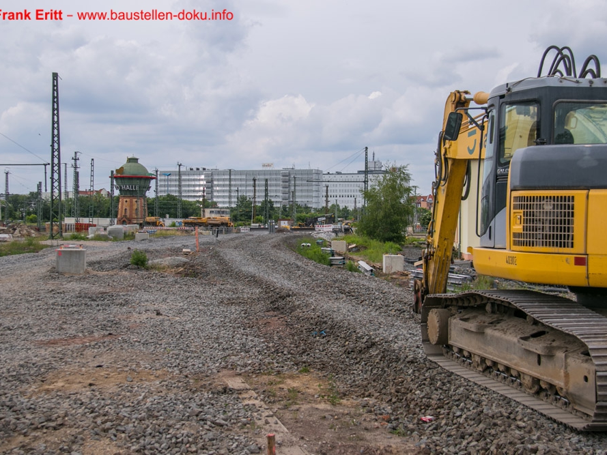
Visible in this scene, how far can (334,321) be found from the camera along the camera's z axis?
1186 centimetres

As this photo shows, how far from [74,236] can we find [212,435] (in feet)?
142

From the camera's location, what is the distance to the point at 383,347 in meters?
9.30

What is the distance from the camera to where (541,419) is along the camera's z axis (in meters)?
5.52

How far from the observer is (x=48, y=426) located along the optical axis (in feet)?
18.9

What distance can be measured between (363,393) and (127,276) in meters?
14.6

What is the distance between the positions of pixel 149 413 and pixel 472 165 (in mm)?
6109

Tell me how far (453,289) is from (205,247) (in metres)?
21.8

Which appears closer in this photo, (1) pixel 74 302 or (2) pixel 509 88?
(2) pixel 509 88

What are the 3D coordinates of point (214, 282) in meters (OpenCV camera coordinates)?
(-3.08, 1.90, 20.60)

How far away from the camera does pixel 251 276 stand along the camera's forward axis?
20.9 meters

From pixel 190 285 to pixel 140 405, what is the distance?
1296 cm

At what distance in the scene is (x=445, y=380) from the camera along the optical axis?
7223 millimetres

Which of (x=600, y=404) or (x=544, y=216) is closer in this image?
(x=600, y=404)

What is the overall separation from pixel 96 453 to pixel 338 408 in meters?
2.87

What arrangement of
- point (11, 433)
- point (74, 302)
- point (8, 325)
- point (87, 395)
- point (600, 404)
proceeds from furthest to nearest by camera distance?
point (74, 302)
point (8, 325)
point (87, 395)
point (11, 433)
point (600, 404)

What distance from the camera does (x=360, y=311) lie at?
43.0 ft

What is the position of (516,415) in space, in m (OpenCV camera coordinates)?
(2.06, 1.81, 5.70)

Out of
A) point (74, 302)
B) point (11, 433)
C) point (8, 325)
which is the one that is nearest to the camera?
point (11, 433)

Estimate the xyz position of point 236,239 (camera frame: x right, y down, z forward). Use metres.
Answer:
(-5.39, 0.94, 47.72)

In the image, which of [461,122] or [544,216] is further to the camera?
[461,122]

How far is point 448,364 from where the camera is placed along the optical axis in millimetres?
7379

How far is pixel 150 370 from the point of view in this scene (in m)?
8.37
